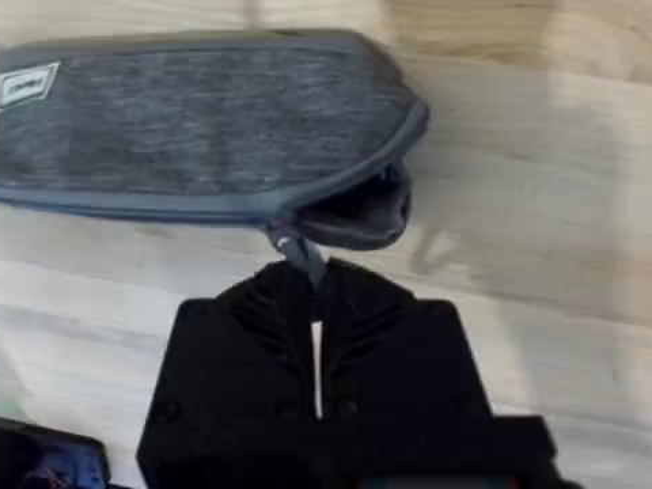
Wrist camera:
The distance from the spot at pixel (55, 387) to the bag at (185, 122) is thirty-two centimetres.
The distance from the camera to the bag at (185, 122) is twenty-two centimetres.
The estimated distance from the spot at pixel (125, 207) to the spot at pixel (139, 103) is six centimetres.
